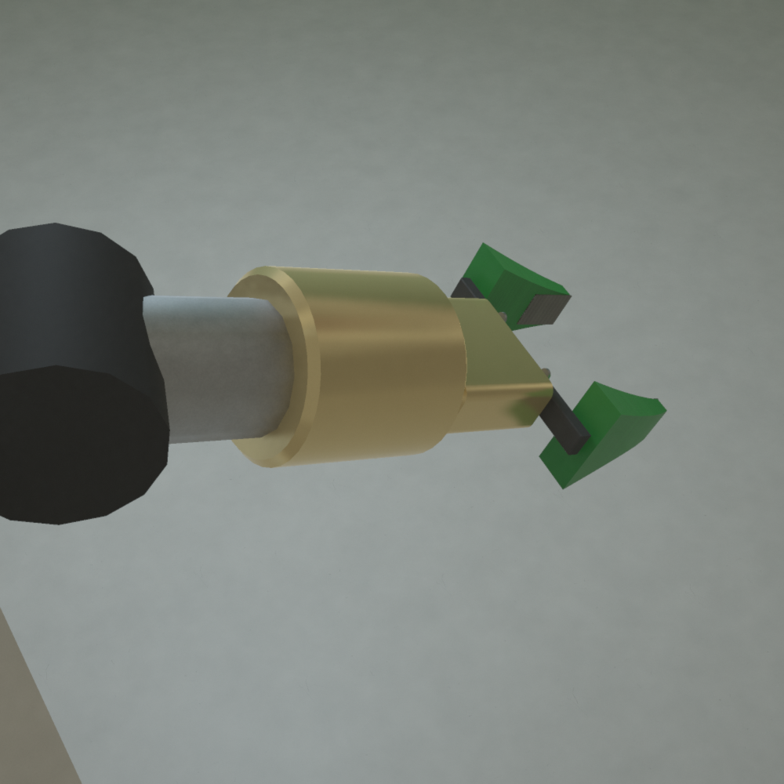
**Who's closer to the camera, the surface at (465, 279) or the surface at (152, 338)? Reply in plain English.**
Between the surface at (465, 279) and the surface at (152, 338), the lens is nearest to the surface at (152, 338).

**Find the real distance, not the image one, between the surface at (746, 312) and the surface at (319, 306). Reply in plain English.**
The surface at (319, 306) lies at a distance from the surface at (746, 312) of about 1508 mm.

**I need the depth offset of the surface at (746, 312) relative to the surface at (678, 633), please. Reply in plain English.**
The depth gap between the surface at (678, 633) and the farther surface at (746, 312) is 442 mm.

